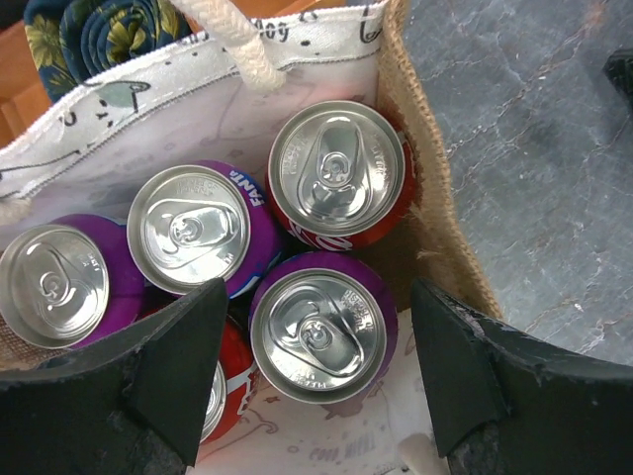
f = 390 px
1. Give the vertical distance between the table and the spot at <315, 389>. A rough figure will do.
roughly 4 inches
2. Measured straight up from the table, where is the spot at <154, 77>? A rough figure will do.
roughly 6 inches
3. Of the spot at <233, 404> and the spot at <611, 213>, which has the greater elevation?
the spot at <233, 404>
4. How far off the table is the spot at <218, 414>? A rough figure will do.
roughly 4 inches
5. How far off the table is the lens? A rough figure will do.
roughly 10 inches
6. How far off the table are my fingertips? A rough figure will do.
roughly 5 inches
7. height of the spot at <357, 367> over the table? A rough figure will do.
roughly 4 inches
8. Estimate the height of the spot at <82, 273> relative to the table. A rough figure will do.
roughly 4 inches
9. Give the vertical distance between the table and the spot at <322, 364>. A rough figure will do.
roughly 4 inches
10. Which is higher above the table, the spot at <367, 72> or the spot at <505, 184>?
the spot at <367, 72>
